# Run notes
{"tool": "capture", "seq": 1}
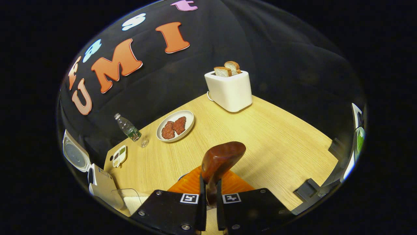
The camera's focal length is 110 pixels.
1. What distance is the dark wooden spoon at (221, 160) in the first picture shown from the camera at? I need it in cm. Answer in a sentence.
The camera is separated from the dark wooden spoon at (221, 160) in the first picture shown by 7.6 cm.
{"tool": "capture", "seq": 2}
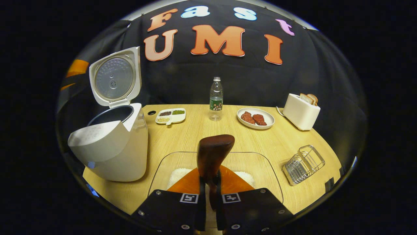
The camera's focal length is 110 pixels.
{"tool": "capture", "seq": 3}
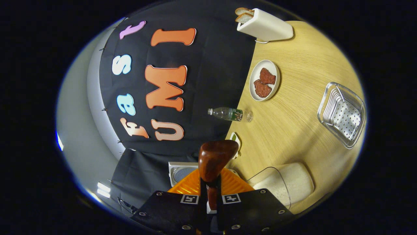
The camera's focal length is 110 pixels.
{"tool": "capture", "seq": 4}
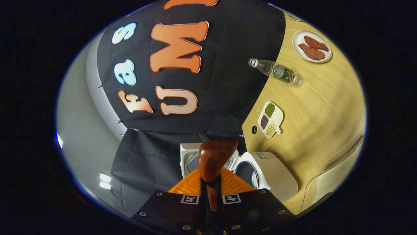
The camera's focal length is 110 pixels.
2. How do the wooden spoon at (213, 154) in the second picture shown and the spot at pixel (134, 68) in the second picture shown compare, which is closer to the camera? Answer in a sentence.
Depth-wise, of the wooden spoon at (213, 154) in the second picture shown and the spot at pixel (134, 68) in the second picture shown, the nearer is the wooden spoon at (213, 154) in the second picture shown.
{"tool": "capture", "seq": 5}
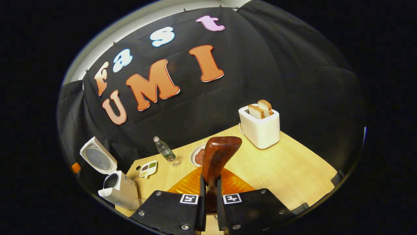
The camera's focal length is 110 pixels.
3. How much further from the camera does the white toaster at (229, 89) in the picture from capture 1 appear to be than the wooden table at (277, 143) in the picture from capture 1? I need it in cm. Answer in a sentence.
The distance from the camera to the white toaster at (229, 89) in the picture from capture 1 minus the distance to the wooden table at (277, 143) in the picture from capture 1 comes out to 8.9 cm.
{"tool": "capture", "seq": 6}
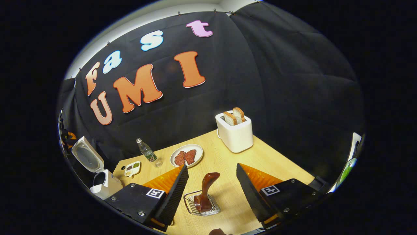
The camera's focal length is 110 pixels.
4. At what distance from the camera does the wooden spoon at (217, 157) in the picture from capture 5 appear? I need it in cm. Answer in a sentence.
The z-distance from the camera to the wooden spoon at (217, 157) in the picture from capture 5 is 8.0 cm.
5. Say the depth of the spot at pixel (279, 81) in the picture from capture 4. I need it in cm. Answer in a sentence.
In camera coordinates, the spot at pixel (279, 81) in the picture from capture 4 has a depth of 39.3 cm.
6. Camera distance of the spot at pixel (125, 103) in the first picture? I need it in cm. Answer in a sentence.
From the lens, the spot at pixel (125, 103) in the first picture is about 52.5 cm away.
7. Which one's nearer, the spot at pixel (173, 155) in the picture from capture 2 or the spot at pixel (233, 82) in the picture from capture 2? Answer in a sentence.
Between the spot at pixel (173, 155) in the picture from capture 2 and the spot at pixel (233, 82) in the picture from capture 2, the one closer to the camera is the spot at pixel (173, 155) in the picture from capture 2.
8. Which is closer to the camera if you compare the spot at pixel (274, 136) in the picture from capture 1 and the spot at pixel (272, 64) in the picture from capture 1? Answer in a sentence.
Between the spot at pixel (274, 136) in the picture from capture 1 and the spot at pixel (272, 64) in the picture from capture 1, the one that comes first in depth is the spot at pixel (274, 136) in the picture from capture 1.
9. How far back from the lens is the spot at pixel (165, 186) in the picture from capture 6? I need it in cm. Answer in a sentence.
Measured from the camera, the spot at pixel (165, 186) in the picture from capture 6 is 8.2 cm away.
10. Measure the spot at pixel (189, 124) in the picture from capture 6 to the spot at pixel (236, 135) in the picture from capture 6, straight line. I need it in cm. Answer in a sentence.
A string stretched from the spot at pixel (189, 124) in the picture from capture 6 to the spot at pixel (236, 135) in the picture from capture 6 would measure 45.2 cm.
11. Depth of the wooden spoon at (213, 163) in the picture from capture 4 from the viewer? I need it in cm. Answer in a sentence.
The estimated depth of the wooden spoon at (213, 163) in the picture from capture 4 from the camera is 8.3 cm.
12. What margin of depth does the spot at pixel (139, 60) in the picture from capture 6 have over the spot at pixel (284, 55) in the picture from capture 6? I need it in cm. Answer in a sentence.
The range offset of the spot at pixel (139, 60) in the picture from capture 6 beyond the spot at pixel (284, 55) in the picture from capture 6 is 10.7 cm.
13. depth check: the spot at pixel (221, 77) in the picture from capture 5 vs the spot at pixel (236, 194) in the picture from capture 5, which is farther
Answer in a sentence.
As for the spot at pixel (221, 77) in the picture from capture 5 and the spot at pixel (236, 194) in the picture from capture 5, the farther away is the spot at pixel (221, 77) in the picture from capture 5.
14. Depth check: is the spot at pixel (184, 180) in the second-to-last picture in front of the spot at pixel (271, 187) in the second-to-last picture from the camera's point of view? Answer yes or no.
Yes
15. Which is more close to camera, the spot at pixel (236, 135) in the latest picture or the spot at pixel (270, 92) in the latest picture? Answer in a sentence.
Comparing how far the spot at pixel (236, 135) in the latest picture and the spot at pixel (270, 92) in the latest picture are from the camera, the nearer is the spot at pixel (236, 135) in the latest picture.
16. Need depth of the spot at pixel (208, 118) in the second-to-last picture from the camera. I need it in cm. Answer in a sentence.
By my estimate, the spot at pixel (208, 118) in the second-to-last picture is 75.6 cm from the camera.
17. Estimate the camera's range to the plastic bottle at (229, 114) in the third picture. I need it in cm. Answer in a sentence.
The plastic bottle at (229, 114) in the third picture has a depth from the camera of 46.1 cm.
